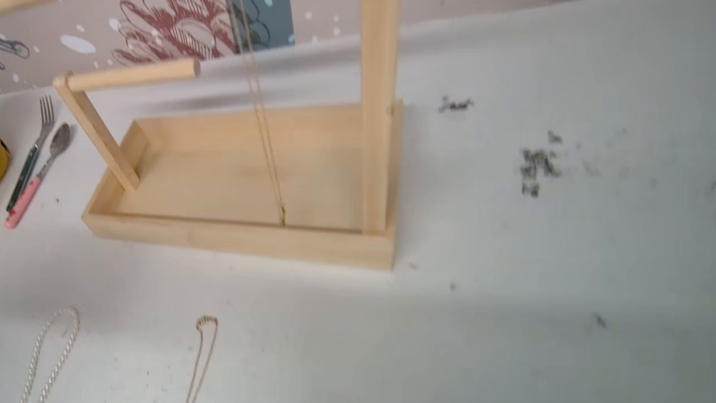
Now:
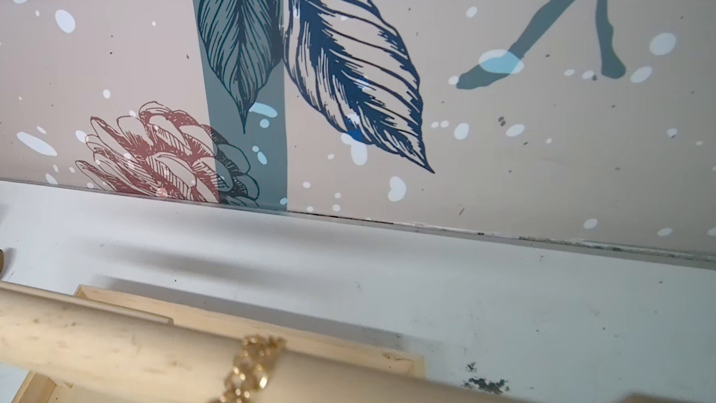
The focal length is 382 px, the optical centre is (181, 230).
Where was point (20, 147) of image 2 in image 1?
[64, 52]
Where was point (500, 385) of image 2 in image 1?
[467, 104]
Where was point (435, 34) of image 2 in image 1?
out of view
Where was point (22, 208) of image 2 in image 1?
hidden
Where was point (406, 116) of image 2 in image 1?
out of view
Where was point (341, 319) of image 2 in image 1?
[341, 99]
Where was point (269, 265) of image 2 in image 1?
[281, 81]
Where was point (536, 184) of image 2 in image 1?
out of view
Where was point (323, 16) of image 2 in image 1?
out of view
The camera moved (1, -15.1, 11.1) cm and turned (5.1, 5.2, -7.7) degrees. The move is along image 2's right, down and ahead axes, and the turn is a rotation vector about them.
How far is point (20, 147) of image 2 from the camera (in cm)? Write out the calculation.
Match in image 1: (64, 52)
Lens distortion: small, but non-square pixels can throw off triangulation
Depth: about 58.6 cm
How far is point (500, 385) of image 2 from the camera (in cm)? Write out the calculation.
Match in image 1: (467, 104)
Lens distortion: small, but non-square pixels can throw off triangulation
Depth: about 28.7 cm
